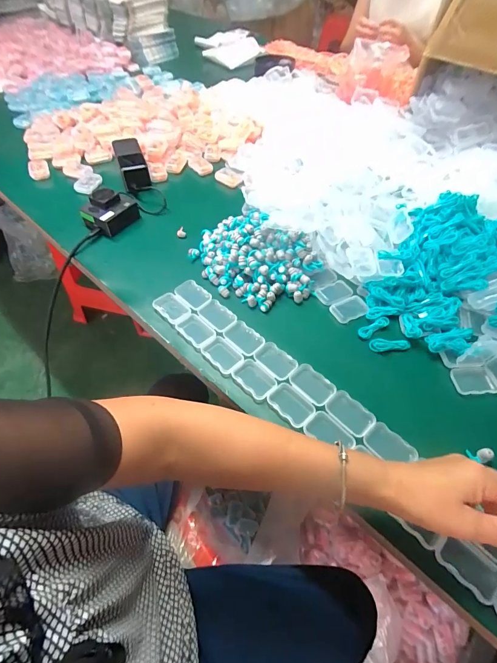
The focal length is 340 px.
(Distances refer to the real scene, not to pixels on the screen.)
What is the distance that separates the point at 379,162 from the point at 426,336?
473mm

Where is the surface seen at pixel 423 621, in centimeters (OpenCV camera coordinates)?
(40.2, 66.4, 76.4)

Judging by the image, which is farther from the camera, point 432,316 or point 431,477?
point 432,316

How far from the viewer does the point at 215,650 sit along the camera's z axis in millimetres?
415

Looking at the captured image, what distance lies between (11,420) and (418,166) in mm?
796

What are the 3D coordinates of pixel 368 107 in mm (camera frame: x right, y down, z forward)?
(283, -525, 794)

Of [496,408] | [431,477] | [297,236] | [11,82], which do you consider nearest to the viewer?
[431,477]

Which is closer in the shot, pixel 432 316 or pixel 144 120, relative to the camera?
pixel 432 316

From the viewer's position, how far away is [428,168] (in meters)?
0.66

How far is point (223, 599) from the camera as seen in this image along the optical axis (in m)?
0.46

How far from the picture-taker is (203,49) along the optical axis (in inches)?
51.38

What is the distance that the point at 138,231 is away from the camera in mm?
631

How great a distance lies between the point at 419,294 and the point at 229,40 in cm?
132.6

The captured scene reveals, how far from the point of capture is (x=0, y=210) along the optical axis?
1.76 meters

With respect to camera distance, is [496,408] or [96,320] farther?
[96,320]

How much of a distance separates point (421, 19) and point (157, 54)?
0.90 meters

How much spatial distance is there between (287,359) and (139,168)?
506 mm

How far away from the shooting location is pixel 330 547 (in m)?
0.81

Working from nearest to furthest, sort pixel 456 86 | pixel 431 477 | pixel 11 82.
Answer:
pixel 431 477, pixel 456 86, pixel 11 82

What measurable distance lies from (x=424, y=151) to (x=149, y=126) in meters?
0.64

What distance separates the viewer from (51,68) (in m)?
1.07

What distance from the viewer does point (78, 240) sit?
0.61 meters

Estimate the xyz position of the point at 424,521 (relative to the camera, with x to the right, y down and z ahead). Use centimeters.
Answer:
(14.0, 15.1, 26.5)
